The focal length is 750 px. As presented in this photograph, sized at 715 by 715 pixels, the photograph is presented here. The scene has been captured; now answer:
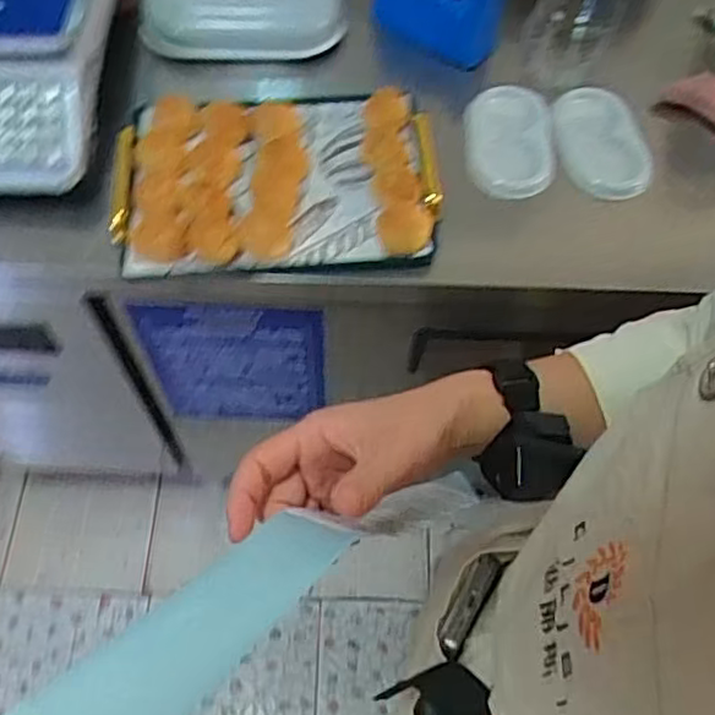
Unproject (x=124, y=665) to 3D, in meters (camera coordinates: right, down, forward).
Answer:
(-0.090, 0.118, 0.288)

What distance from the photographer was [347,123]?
0.79 metres

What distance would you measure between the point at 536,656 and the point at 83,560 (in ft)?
3.74

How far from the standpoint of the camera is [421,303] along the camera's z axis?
738 mm

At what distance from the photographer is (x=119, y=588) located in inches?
52.34

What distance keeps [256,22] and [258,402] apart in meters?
0.45

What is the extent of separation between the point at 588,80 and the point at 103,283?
1.782 feet

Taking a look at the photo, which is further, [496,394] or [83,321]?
[83,321]

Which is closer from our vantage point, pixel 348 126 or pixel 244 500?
pixel 244 500

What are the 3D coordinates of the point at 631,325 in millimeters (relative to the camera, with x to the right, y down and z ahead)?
(181, -21, 496)

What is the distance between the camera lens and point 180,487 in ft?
4.43

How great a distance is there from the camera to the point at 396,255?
0.70 meters

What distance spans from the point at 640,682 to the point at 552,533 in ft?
0.39

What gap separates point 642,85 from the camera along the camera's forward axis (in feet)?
2.65

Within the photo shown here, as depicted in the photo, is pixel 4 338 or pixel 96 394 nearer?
pixel 4 338

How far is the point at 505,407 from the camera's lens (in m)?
0.44

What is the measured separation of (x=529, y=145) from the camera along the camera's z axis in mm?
786

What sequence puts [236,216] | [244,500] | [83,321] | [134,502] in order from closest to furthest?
[244,500] → [236,216] → [83,321] → [134,502]

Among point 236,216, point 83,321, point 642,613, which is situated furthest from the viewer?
point 83,321

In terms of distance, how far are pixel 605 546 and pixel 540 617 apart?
56 mm

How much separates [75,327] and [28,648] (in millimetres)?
738

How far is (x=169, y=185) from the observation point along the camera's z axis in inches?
28.27

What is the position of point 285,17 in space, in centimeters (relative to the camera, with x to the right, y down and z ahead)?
(-7.9, -37.5, 82.9)
